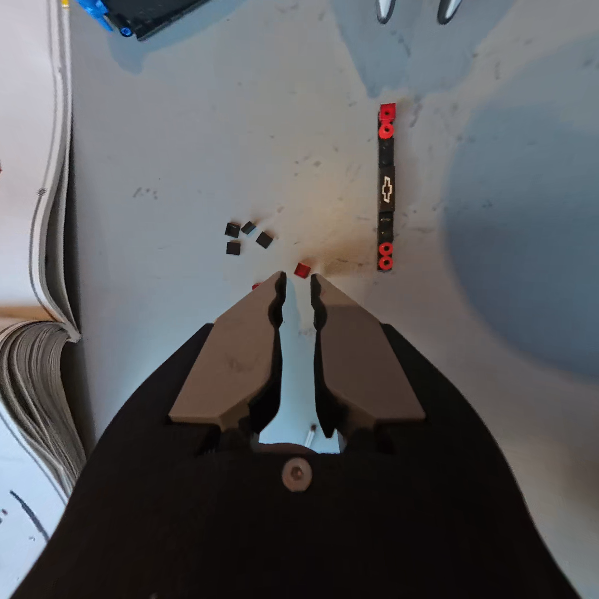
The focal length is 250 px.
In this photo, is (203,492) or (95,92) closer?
(203,492)

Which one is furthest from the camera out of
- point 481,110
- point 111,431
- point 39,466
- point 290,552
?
point 39,466

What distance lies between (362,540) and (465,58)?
0.210 m

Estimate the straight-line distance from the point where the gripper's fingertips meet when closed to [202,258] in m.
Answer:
0.066

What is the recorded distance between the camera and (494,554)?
0.133 feet

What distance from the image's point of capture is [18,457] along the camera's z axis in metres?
0.158

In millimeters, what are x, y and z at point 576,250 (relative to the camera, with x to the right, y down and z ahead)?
(153, -27, 139)

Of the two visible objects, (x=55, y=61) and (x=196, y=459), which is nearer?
(x=196, y=459)

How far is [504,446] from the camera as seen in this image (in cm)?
15.4

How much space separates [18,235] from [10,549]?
0.250 meters

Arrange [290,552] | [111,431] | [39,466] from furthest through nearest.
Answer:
[39,466] > [111,431] > [290,552]

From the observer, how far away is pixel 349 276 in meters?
0.156

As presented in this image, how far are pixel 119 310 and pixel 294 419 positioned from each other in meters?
0.144

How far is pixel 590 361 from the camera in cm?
14.3

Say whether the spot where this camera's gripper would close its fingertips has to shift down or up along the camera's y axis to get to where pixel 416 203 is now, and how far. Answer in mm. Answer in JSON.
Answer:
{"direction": "up", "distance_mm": 41}

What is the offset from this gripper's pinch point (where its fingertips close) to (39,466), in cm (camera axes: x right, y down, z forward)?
(-16.4, 12.0, 0.6)

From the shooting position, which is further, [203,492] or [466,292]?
[466,292]

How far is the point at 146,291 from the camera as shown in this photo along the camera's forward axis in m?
0.174

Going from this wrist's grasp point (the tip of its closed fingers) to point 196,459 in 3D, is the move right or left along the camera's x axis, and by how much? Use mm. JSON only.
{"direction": "left", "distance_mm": 21}

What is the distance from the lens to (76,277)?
0.586ft

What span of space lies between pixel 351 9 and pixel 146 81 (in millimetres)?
129

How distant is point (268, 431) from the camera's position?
0.173 metres

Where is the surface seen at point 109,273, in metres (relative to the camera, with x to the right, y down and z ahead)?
(-0.133, -0.018, 0.176)

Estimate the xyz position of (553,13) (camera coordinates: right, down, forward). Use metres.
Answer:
(0.130, -0.147, 0.129)

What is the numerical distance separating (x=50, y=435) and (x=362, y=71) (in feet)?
0.958

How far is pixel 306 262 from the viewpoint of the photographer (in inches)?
6.24

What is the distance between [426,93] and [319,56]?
0.210 ft
